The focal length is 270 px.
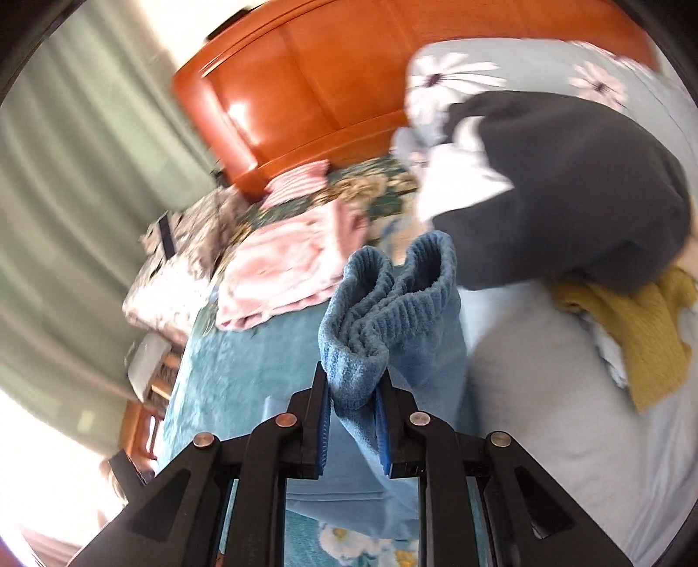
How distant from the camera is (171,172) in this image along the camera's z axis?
0.925 m

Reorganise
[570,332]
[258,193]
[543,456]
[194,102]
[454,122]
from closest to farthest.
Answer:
[543,456] < [570,332] < [454,122] < [194,102] < [258,193]

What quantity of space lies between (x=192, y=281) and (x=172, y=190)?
0.686m

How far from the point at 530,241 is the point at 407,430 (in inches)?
8.52

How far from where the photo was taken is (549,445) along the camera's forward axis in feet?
0.557

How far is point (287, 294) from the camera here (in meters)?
0.459

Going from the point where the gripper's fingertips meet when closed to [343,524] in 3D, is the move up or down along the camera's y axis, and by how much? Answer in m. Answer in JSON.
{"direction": "down", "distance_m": 0.214}

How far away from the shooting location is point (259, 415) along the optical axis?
38.0cm

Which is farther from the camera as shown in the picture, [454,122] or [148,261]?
[148,261]

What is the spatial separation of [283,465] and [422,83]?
0.616 meters

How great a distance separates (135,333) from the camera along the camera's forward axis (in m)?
0.977

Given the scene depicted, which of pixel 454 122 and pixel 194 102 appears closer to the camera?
pixel 454 122

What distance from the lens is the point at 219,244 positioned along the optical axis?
0.736 meters

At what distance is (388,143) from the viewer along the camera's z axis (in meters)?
0.691

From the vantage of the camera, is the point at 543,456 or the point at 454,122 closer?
the point at 543,456

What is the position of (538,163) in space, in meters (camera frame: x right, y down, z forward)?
(0.172, -0.123, 0.174)

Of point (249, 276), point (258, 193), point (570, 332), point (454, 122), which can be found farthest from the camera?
point (258, 193)

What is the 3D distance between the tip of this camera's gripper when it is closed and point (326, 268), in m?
0.305

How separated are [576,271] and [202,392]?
24.80 inches

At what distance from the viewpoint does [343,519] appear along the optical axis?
225 millimetres

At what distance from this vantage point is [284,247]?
48.8cm

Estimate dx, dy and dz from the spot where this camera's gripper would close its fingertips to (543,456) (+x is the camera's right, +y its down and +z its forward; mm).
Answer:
(179, 109, 38)

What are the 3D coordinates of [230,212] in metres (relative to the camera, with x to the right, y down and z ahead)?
(-0.395, -0.290, 0.801)

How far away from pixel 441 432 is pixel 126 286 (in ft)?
4.518

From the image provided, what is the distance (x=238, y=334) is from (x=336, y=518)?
39.2 centimetres

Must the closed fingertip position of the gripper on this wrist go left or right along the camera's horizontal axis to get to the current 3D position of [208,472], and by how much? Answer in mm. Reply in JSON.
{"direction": "left", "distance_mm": 38}

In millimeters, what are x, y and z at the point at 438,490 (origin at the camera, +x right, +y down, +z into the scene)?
(21, 45, 49)
